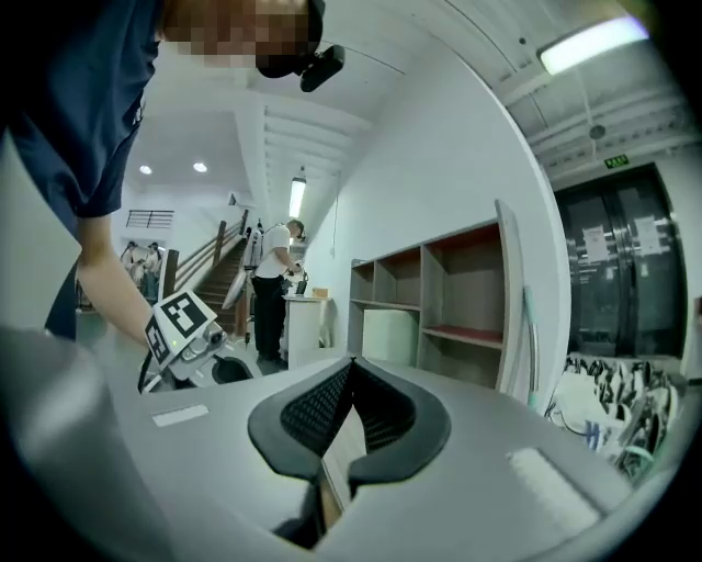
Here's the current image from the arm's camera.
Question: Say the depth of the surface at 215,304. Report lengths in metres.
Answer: 2.779 metres

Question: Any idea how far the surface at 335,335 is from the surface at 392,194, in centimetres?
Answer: 133.3 centimetres

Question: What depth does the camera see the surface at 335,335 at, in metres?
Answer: 1.597 metres

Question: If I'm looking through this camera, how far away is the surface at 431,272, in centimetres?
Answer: 50.2 centimetres

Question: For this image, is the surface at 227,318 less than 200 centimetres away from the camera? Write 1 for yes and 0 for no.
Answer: 0

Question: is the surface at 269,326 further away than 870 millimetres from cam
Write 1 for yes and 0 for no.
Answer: 1

